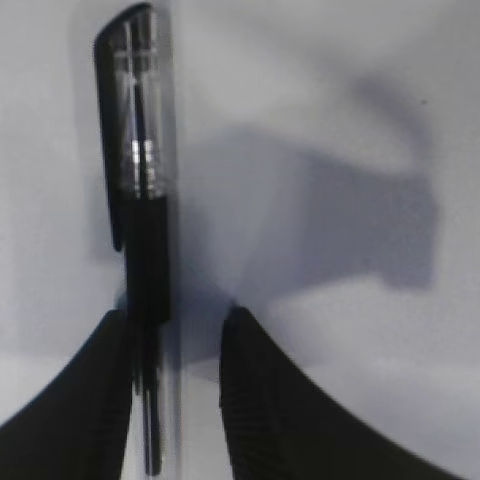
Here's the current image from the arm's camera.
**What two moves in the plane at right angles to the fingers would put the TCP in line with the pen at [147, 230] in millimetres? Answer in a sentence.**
The horizontal and vertical correction to target the pen at [147, 230] is 6 mm left and 27 mm up.

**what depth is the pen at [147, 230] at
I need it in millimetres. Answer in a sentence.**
The range from the camera to the pen at [147, 230] is 106 mm.

